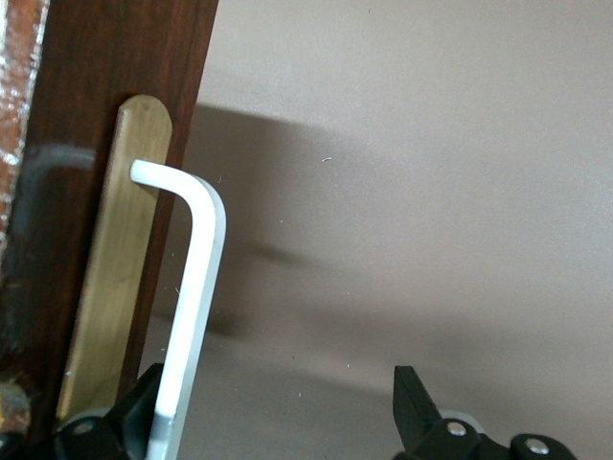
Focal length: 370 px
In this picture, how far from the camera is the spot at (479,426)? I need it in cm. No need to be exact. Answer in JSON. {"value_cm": 26}
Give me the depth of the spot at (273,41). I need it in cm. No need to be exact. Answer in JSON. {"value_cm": 27}
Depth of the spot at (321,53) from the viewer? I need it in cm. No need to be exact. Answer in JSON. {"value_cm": 27}
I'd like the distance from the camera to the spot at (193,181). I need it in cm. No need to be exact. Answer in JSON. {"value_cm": 11}
